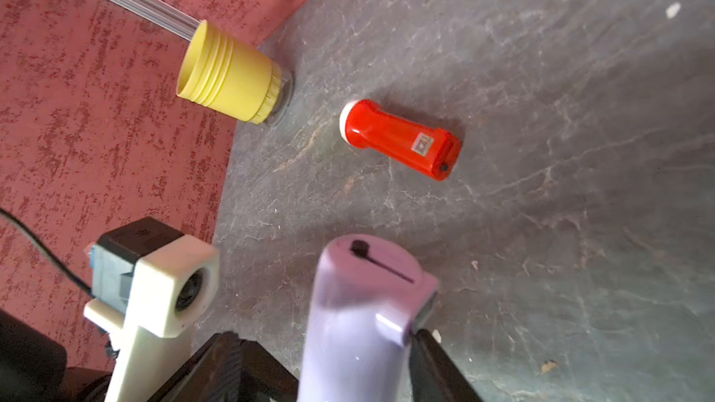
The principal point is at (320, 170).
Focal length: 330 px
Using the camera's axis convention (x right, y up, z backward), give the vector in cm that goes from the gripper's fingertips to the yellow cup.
(-13.2, 15.8, -38.8)
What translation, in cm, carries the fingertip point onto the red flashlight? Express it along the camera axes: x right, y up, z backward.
(7.0, 7.2, -18.8)
